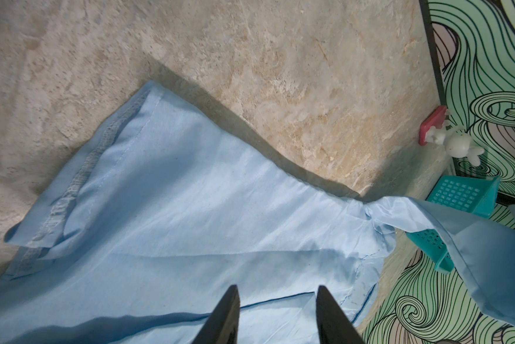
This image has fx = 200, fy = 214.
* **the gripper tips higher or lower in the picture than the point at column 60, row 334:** higher
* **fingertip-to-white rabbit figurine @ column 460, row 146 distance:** 41 centimeters
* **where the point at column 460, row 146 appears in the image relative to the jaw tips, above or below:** above
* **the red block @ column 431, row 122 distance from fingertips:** 44 centimeters
